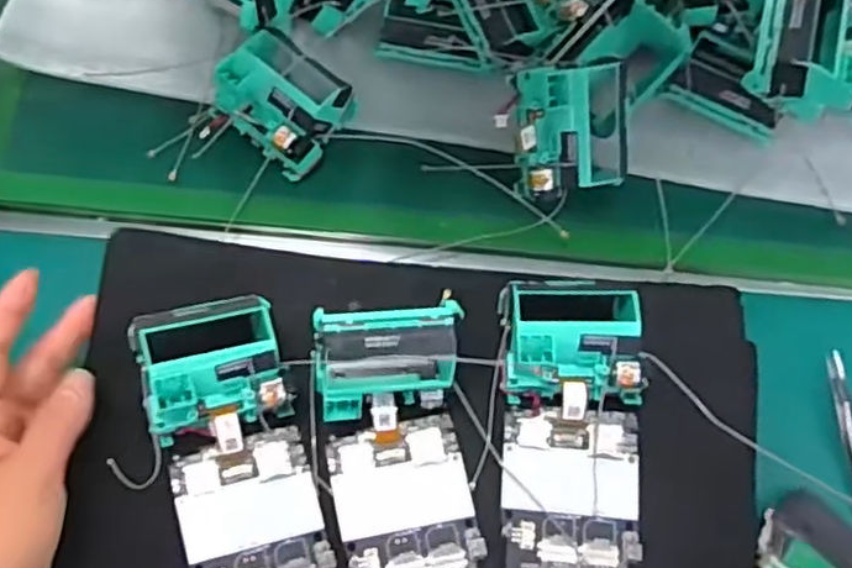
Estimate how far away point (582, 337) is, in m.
0.38
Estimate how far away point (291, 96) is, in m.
0.43
